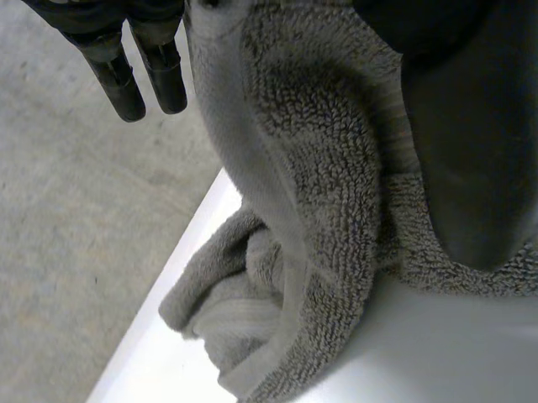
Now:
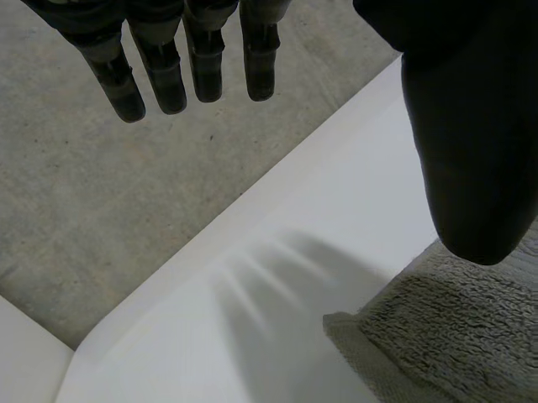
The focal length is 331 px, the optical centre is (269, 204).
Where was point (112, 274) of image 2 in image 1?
out of view
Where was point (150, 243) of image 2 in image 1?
[69, 388]
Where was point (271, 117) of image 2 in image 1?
[141, 243]
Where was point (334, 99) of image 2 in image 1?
[187, 209]
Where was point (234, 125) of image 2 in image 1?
[111, 263]
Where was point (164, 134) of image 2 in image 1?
[53, 294]
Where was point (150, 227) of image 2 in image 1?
[65, 373]
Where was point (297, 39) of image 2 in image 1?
[140, 179]
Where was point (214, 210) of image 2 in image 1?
[118, 335]
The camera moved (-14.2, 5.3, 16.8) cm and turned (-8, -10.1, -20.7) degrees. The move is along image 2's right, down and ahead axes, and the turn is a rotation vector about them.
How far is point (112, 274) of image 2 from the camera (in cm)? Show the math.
In image 1: out of view, so can't triangulate
Depth ≈ 49.1 cm
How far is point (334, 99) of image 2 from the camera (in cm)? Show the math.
In image 1: (187, 209)
Lens distortion: small
Without the rotation = (187, 209) rotated by (8, 10.1, 20.7) degrees = (257, 145)
Shift in x = 257 - 334 = -77 px
Pixels from centre = 257 - 269 = -12 px
Depth = (focal length · move right - pixels from centre · move ahead) / shift = (331 · (-14.2) - (-12) · 16.8) / (-77) = (-4700.2 - (-201.6)) / (-77) = -4498.6 / (-77) = 58.4 cm
